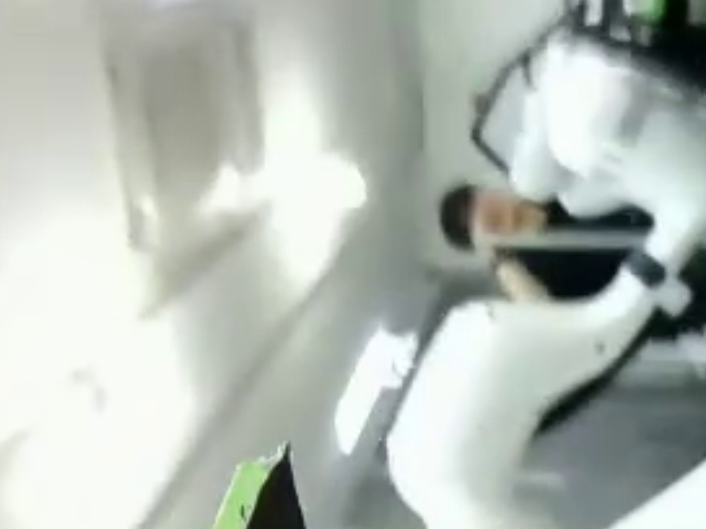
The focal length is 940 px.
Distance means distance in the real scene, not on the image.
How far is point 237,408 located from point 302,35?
1.623 metres

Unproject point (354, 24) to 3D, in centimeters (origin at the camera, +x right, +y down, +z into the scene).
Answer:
(-1.1, -118.2, 460.6)

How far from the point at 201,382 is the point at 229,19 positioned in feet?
4.123

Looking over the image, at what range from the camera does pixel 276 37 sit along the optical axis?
12.100 feet

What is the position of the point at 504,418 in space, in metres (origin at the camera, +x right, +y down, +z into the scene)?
(0.124, 0.130, 0.779)

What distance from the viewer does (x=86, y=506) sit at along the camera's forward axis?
2.404 meters

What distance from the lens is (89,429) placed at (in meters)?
2.446

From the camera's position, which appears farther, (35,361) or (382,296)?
(382,296)

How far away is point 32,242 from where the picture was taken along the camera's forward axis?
2228 mm

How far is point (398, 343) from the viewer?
203.45 inches

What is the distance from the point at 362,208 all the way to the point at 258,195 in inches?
49.78

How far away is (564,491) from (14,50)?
10.125 ft

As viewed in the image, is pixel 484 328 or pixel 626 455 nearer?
pixel 484 328

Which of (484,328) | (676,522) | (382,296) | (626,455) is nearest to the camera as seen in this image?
(676,522)

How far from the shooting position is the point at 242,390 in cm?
336.7

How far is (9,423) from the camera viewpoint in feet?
6.959

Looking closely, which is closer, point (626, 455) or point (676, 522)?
point (676, 522)

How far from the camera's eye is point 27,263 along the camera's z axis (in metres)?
2.204

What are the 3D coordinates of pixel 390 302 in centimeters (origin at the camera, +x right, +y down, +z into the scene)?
(20.0, 20.5, 517.1)

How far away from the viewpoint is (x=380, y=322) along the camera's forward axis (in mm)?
4960

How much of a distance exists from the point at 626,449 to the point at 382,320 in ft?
4.756

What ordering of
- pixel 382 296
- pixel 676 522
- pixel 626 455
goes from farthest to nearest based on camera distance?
1. pixel 382 296
2. pixel 626 455
3. pixel 676 522

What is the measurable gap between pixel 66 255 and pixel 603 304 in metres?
1.840
